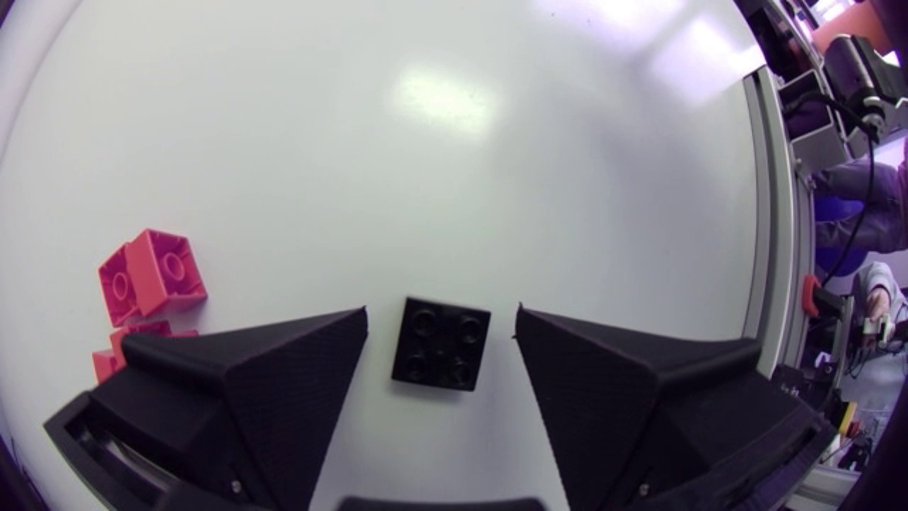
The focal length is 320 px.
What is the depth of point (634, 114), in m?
0.155
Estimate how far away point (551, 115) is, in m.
0.148
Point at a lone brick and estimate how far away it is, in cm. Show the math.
Pixel: (441, 344)
Edge pixels: (399, 338), (482, 353)
Apparent size = sqrt((482 - 399)**2 + (353 - 338)**2) = 84 px
True size ~ 3.0 cm
Depth = focal length * true size / apparent size = 320 * 3.0 / 84 = 11.4 cm
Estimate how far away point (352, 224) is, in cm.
13.0
